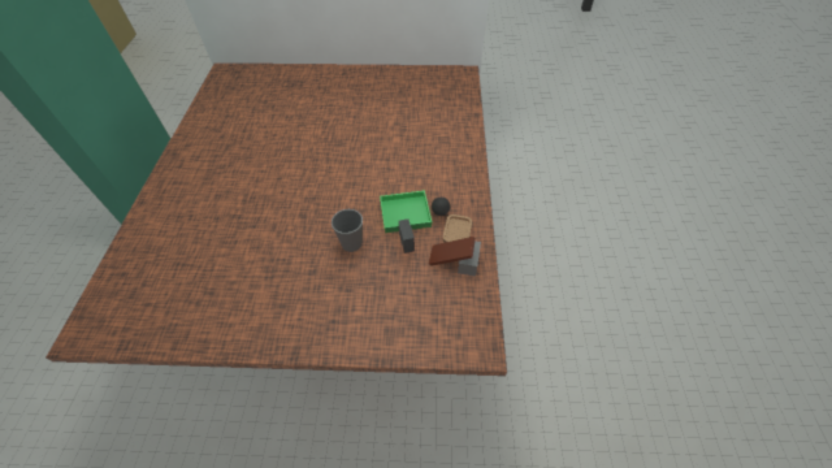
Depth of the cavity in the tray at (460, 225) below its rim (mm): 11
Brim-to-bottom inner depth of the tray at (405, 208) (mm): 21
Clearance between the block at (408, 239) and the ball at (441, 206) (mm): 91
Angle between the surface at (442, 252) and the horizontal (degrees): 33
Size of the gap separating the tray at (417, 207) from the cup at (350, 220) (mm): 66
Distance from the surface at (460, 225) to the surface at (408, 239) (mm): 181
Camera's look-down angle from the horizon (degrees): 53
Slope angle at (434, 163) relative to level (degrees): 0
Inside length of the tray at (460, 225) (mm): 86
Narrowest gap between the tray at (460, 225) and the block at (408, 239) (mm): 86
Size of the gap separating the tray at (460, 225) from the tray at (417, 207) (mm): 39
